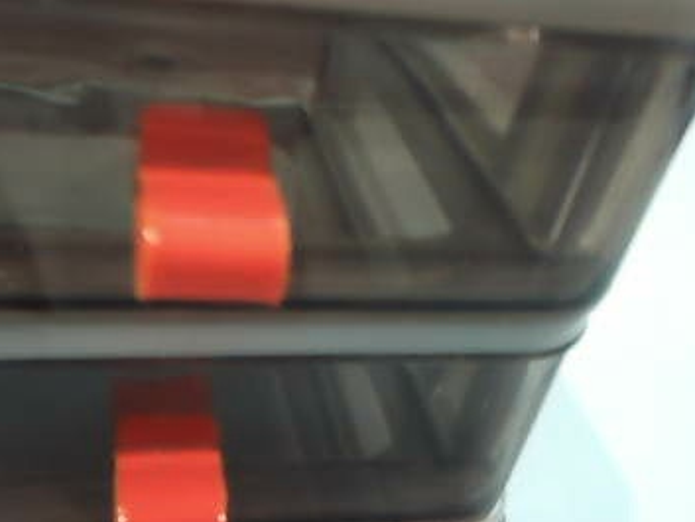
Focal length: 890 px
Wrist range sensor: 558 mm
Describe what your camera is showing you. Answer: A blurry close-up shows a stack of dark, see-through plastic drawers with glossy orange-red tabs on their fronts, against a pale background at the right.
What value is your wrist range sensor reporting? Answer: Your wrist range sensor is reporting 558 mm.
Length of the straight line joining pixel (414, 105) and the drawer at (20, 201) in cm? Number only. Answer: 5
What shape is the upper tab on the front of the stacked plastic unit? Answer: Roughly rectangular, with rounded edges
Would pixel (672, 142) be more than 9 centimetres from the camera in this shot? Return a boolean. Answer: True
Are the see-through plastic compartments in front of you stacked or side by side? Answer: They are stacked one above the other.
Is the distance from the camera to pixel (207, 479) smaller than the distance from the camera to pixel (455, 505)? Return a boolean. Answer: True
